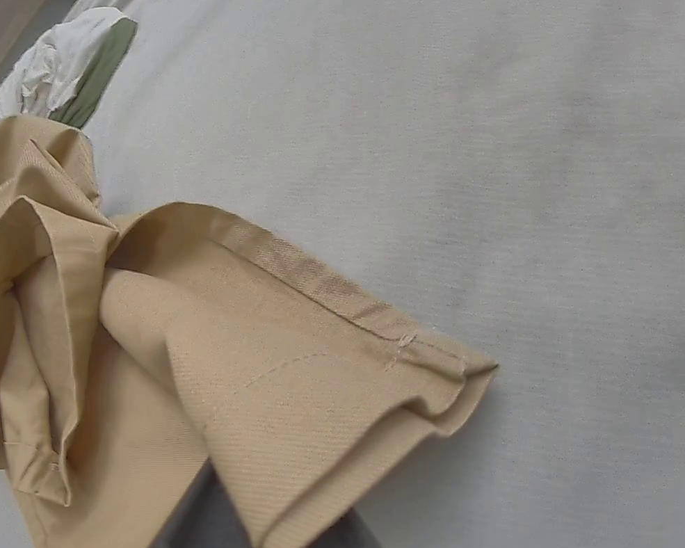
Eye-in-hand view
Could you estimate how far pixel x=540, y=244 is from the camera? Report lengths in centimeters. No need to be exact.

10 cm.

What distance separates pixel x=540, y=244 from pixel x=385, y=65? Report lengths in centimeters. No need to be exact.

They're about 10 cm apart.

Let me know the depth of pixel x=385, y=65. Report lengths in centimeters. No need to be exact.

Roughly 14 cm.

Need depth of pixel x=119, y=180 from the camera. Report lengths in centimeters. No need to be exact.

Close to 21 cm.

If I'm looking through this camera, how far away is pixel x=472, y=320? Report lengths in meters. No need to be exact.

I'd say 0.10 m.

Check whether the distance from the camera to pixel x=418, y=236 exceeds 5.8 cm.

Yes

